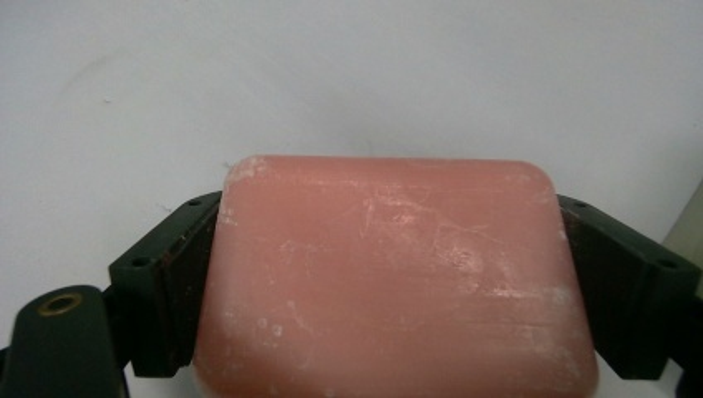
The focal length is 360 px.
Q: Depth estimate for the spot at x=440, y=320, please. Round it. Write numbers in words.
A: Six centimetres
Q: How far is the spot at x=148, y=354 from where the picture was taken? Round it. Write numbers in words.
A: Six centimetres
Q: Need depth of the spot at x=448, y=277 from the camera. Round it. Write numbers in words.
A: Seven centimetres
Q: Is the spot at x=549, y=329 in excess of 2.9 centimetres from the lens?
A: Yes
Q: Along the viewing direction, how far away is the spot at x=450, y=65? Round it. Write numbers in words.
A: Thirteen centimetres
